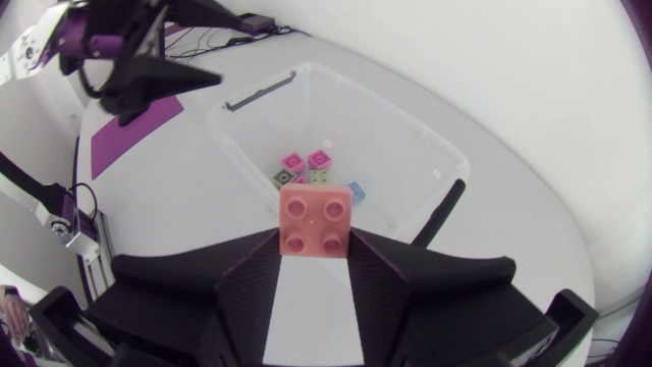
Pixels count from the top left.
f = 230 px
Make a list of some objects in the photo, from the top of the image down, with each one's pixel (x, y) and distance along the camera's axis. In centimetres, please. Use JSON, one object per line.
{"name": "black power adapter", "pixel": [251, 23], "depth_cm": 81.4}
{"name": "pink toy brick", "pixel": [319, 160], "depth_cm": 41.8}
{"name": "pink toy brick", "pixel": [292, 162], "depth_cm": 40.9}
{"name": "clear plastic bin", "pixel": [403, 168], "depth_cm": 30.1}
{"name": "light green toy brick", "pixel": [317, 176], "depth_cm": 39.2}
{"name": "blue toy brick", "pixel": [359, 196], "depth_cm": 37.3}
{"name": "pink toy brick", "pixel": [315, 220], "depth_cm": 9.4}

